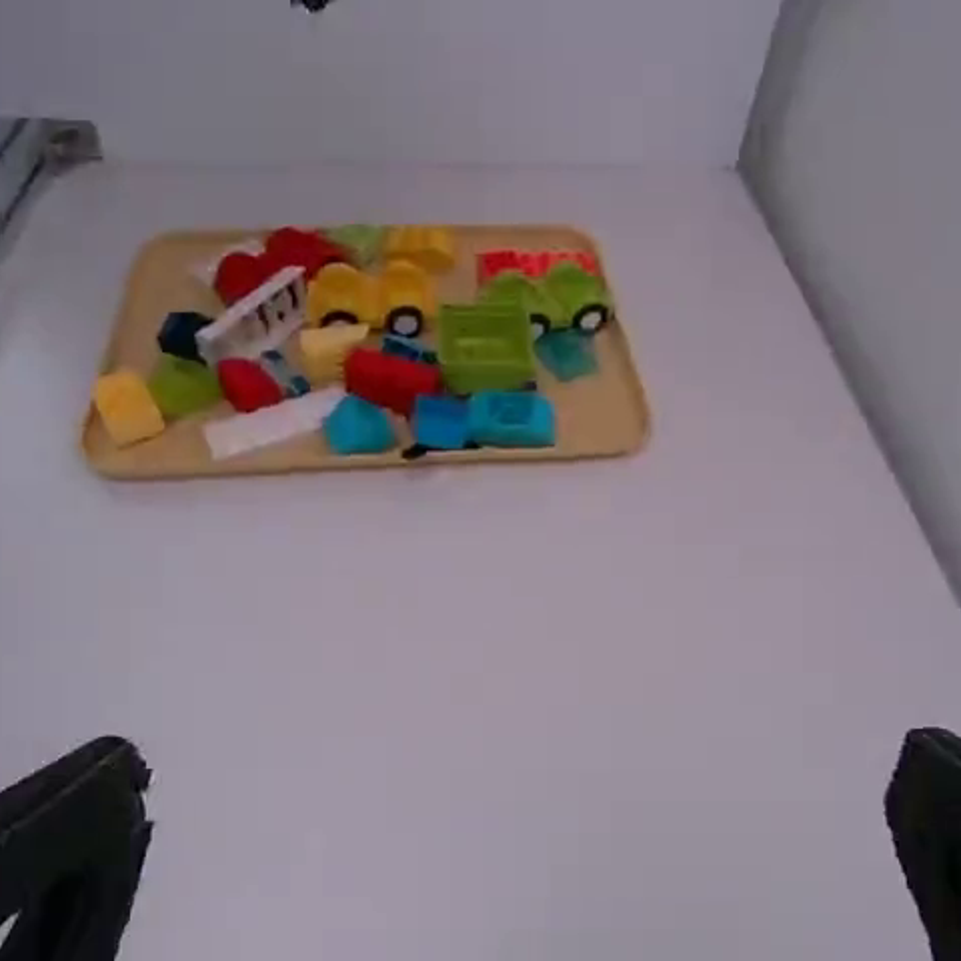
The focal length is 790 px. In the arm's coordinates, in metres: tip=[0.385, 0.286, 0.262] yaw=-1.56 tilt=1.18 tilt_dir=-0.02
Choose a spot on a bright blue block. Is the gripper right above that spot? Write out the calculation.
Bright blue block: pixel (441, 429)
Spot straight below the gripper: below the picture
Gap right in the picture: about -0.030 m
Gap up in the picture: about 0.327 m
Picture right, in the arm's axes = (cos(yaw), sin(yaw)) = (cos(-1.56), sin(-1.56)) = (0.011, -1.000)
Picture up, in the arm's axes = (-sin(yaw), cos(yaw)) = (1.000, 0.011)
Move = gap right * picture right + gap up * picture up = -0.030 * (0.011, -1.000) + 0.327 * (1.000, 0.011) = (0.327, 0.034) m
Goal = tip + move = (0.385, 0.286) + (0.327, 0.034) = (0.712, 0.320) m
Length of the move = sqrt(0.327^2 + 0.034^2) = 0.329 m
Lined up (within 0.02 m)? 0.329 >= 0.02, so no
